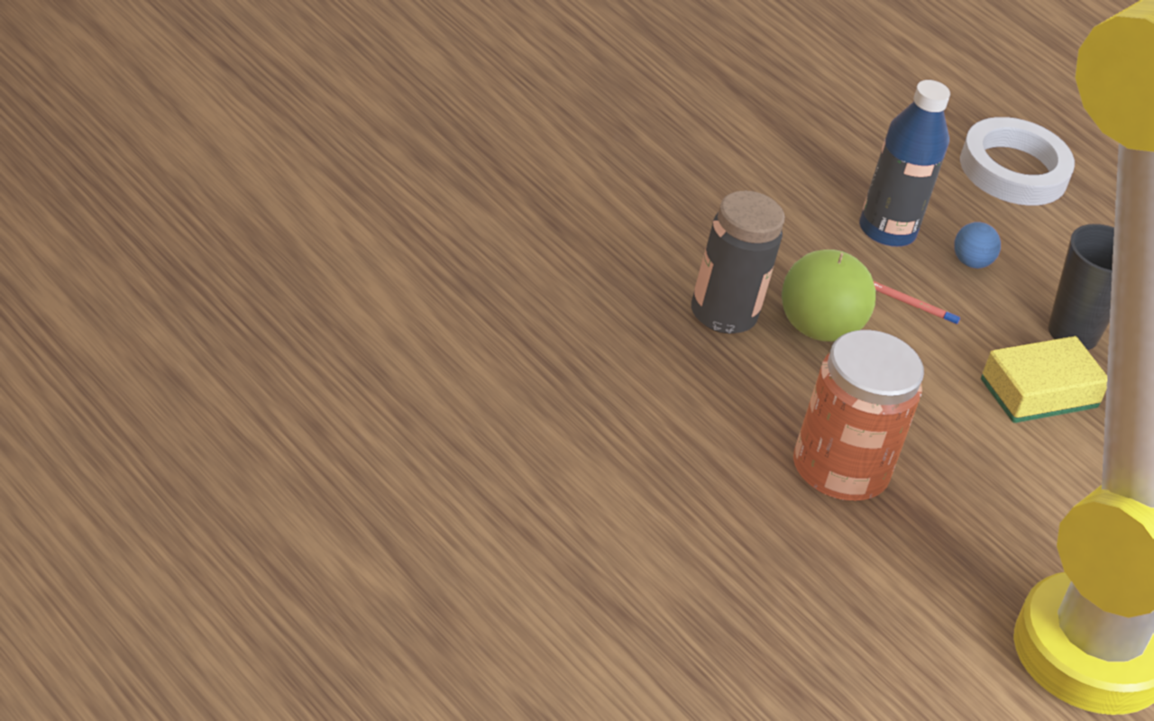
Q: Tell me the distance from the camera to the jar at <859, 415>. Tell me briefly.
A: Roughly 2.01 metres.
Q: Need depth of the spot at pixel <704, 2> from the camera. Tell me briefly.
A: Estimated at 2.59 metres.
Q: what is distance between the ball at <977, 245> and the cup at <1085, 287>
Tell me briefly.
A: Somewhere around 0.13 metres.
